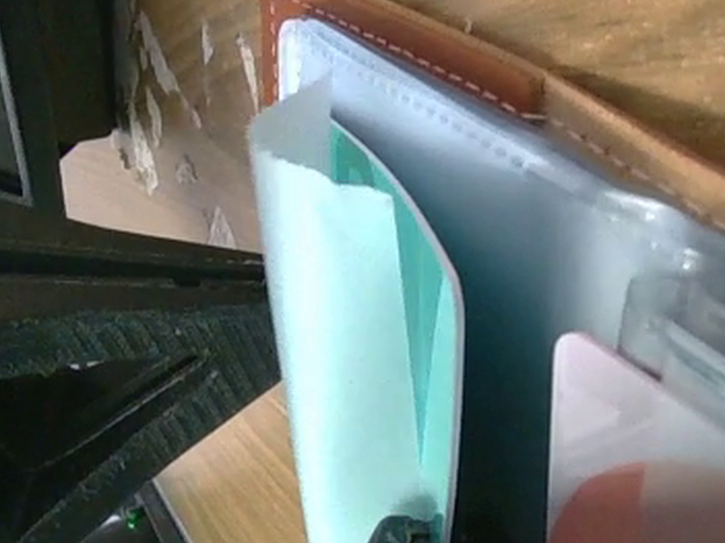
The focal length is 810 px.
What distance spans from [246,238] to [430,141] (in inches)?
3.76

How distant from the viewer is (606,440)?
69mm

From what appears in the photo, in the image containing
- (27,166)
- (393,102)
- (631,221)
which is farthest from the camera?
(27,166)

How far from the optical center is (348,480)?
4.35 inches

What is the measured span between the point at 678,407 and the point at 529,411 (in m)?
0.020

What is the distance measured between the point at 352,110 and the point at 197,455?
0.236 metres

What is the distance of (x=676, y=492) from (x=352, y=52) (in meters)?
0.061

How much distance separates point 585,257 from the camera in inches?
2.63

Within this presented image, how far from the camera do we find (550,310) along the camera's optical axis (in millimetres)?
72

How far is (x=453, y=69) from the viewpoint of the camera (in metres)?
0.082

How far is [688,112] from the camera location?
0.192 ft

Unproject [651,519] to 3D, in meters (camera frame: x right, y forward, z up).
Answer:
(0.024, 0.066, -0.021)

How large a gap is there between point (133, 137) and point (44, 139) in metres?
0.029

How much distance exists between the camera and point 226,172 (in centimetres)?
17.6

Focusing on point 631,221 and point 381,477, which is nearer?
point 631,221

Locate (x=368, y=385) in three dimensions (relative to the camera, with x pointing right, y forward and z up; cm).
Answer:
(0.1, 10.0, -1.4)

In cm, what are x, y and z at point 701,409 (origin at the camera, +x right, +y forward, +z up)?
(2.6, 5.9, -1.0)

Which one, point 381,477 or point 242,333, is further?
point 242,333

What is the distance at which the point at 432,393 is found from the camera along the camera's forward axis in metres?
0.086

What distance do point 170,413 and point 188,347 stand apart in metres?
0.014

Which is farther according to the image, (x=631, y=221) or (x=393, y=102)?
(x=393, y=102)

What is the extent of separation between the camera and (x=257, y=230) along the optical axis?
0.166 meters

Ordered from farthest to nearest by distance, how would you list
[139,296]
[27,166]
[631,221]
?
1. [27,166]
2. [139,296]
3. [631,221]
